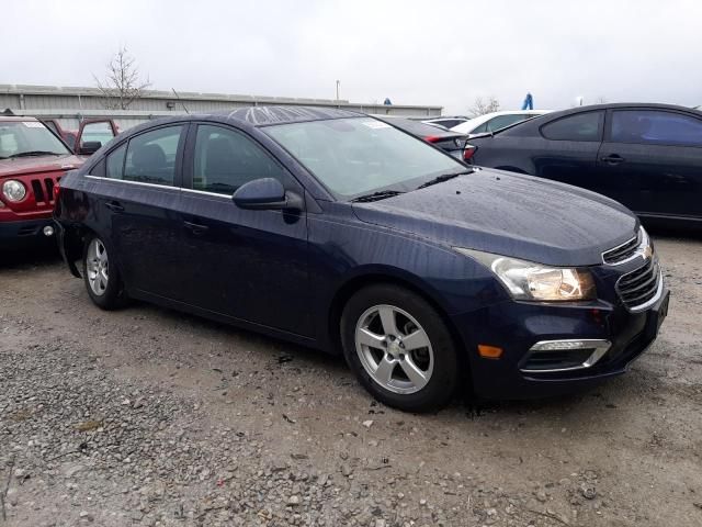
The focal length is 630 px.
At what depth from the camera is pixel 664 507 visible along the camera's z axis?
8.17ft

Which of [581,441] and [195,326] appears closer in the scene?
[581,441]

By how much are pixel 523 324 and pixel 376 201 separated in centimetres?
108

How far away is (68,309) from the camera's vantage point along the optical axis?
527 cm

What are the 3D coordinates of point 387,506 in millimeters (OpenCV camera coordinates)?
(152, 1004, 2584)

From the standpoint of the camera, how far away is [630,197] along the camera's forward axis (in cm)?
659

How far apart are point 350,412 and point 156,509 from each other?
1.11 meters

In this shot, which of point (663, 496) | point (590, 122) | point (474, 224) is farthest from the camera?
point (590, 122)

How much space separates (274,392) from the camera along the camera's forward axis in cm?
359

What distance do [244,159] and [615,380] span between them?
2552mm

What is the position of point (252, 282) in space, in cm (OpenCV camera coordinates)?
(-59, 12, 378)

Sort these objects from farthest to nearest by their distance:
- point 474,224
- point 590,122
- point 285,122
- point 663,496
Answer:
point 590,122 → point 285,122 → point 474,224 → point 663,496

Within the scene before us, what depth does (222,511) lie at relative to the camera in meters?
2.61

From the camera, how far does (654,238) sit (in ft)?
22.5

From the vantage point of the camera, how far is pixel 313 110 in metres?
4.47

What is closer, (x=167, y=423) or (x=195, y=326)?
(x=167, y=423)

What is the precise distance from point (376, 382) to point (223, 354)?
4.19 ft

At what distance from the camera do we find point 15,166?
21.8ft

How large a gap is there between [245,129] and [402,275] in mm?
1541

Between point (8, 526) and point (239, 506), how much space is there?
0.93 meters

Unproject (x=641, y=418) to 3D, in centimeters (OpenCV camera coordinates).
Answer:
(145, 78, 313)

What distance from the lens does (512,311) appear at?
2.84 m

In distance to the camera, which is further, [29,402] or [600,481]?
[29,402]
